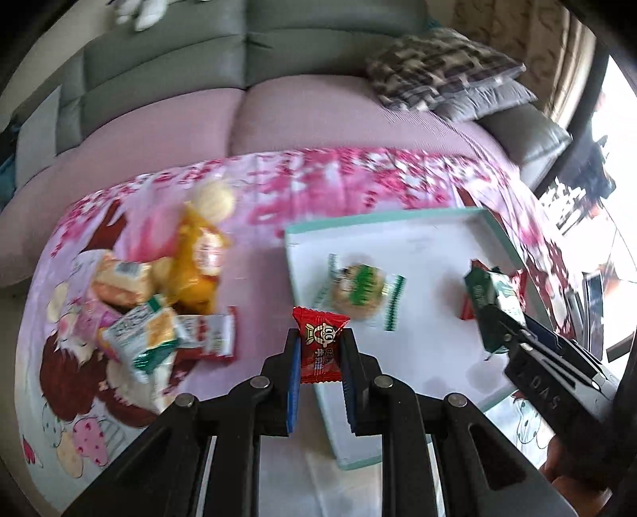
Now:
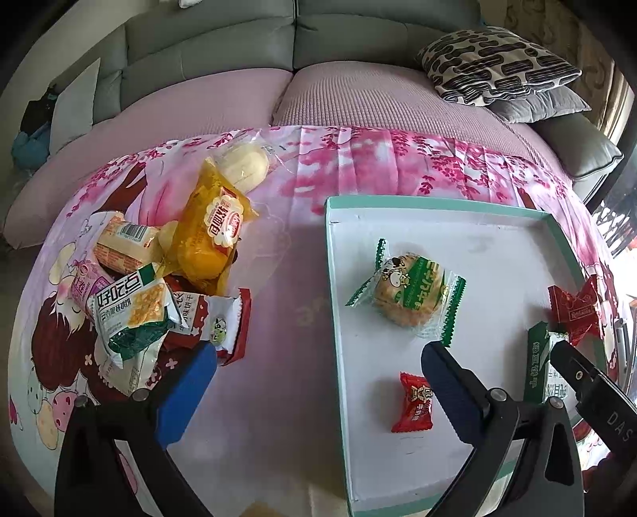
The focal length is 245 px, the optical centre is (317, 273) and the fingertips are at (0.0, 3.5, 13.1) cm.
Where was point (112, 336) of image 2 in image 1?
[135, 358]
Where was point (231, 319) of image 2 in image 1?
[226, 331]
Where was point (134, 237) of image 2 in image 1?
[130, 273]
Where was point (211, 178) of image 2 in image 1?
[193, 220]
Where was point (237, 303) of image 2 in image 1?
[228, 318]
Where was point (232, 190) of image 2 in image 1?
[210, 228]
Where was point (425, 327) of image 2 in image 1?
[373, 318]
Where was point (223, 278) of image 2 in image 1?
[213, 300]
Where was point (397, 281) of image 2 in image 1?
[347, 286]
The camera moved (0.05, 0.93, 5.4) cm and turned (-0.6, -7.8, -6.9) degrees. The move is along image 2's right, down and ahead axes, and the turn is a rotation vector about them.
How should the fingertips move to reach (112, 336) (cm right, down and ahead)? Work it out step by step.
Same point in image 1: (135, 358)
Lens distortion: too large to triangulate
Estimated depth ≈ 10.9 cm
Right of the camera ≈ -12.8 cm
Down from the camera ≈ 3.9 cm
From the fingertips = (right, down, depth) − fingertips = (-12.8, 3.9, 10.9) − (0.0, 3.5, 13.1) = (-12.8, 0.4, -2.2) cm
If I closed now, would that point be between the fingertips? no
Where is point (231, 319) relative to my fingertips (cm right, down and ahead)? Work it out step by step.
Same point in image 1: (226, 331)
Lens distortion: too large to triangulate
Estimated depth ≈ 14.9 cm
Right of the camera ≈ -5.5 cm
Down from the camera ≈ 2.9 cm
From the fingertips = (right, down, depth) − fingertips = (-5.5, 2.9, 14.9) − (0.0, 3.5, 13.1) = (-5.5, -0.6, 1.8) cm
If I closed now, would that point be between the fingertips? no
